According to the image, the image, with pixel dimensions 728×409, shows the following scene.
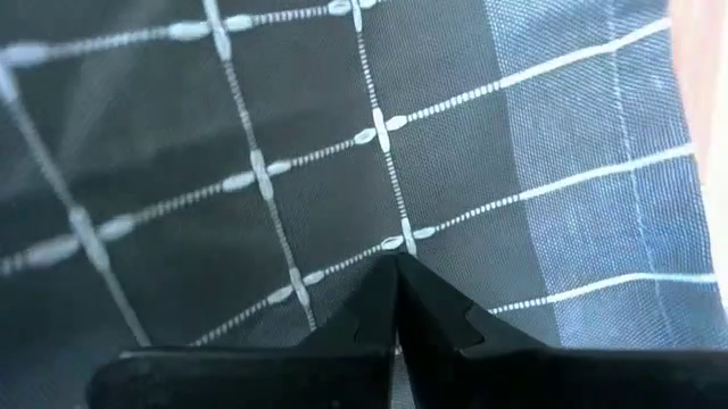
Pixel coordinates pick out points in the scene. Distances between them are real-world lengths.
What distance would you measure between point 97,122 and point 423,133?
87 mm

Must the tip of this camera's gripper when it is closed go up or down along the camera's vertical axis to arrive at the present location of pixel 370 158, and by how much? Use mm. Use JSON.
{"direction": "up", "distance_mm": 33}

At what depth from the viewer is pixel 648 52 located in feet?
0.370

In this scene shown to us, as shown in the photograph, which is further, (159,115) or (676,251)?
(676,251)

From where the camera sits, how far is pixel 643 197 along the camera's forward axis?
0.397 ft

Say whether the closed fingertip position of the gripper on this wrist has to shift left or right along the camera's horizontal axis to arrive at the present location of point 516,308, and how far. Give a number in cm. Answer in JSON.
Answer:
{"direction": "right", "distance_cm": 4.0}

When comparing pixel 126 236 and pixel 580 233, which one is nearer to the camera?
pixel 126 236

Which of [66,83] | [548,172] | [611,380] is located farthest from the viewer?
[548,172]

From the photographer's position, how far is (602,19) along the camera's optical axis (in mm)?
109

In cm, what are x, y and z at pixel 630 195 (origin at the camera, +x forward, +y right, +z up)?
(12.1, 8.7, 0.4)

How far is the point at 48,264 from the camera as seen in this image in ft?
0.309

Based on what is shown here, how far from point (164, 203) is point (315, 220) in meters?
0.041

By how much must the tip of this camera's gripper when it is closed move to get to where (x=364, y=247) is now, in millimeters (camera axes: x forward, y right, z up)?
(1, -11, 7)

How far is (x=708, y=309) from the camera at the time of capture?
0.127 meters

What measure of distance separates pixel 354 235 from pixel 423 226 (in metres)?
0.021

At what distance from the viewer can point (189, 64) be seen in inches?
3.73

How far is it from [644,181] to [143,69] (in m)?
0.153

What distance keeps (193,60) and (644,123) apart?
0.445 ft

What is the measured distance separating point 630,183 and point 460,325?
0.094 metres

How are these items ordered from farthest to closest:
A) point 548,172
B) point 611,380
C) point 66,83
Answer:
point 548,172, point 66,83, point 611,380

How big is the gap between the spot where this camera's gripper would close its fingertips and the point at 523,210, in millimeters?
45

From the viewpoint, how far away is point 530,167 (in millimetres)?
116

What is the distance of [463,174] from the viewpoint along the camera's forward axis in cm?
11.3

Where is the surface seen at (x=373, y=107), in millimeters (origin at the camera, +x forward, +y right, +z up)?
(105, 2, 29)

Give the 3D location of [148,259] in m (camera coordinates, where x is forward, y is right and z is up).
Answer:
(0.099, -0.059, -0.014)

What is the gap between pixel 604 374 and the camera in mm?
34

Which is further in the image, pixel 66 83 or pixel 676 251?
pixel 676 251
